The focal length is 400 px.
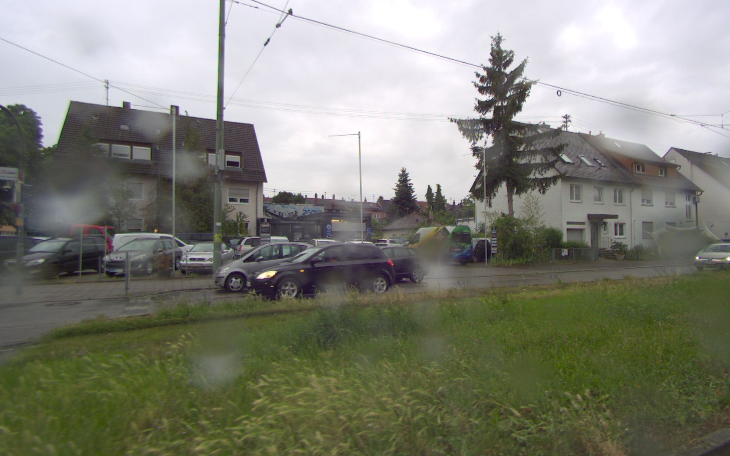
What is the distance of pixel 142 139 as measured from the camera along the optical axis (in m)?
33.9

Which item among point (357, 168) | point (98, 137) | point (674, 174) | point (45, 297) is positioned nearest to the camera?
point (45, 297)

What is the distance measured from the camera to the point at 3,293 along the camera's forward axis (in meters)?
11.2

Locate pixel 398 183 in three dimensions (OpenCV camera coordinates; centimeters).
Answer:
(526, -666, 6282)

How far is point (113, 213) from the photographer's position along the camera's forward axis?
107ft

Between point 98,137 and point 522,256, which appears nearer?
point 522,256

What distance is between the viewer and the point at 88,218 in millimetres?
26847

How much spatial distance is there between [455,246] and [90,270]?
19175 millimetres

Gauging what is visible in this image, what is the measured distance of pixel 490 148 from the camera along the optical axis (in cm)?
2680

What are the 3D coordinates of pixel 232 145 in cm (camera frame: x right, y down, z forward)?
(-1310, -784, 3944)

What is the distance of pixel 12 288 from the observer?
12.3 metres

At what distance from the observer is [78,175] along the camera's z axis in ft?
91.6

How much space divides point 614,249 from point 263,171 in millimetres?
30646

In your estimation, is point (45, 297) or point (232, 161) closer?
point (45, 297)

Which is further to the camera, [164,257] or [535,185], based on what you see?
[535,185]

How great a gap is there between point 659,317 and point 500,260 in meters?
18.9

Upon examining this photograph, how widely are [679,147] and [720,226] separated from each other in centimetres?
1114

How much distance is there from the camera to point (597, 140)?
40.1m

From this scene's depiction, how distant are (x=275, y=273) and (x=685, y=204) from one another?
46.1m

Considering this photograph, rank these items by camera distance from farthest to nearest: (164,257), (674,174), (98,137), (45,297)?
(674,174) → (98,137) → (164,257) → (45,297)

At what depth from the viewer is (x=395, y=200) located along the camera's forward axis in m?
63.1

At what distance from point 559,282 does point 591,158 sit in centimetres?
2816

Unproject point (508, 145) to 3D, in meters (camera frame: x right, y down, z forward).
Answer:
(9.48, -5.20, 26.13)
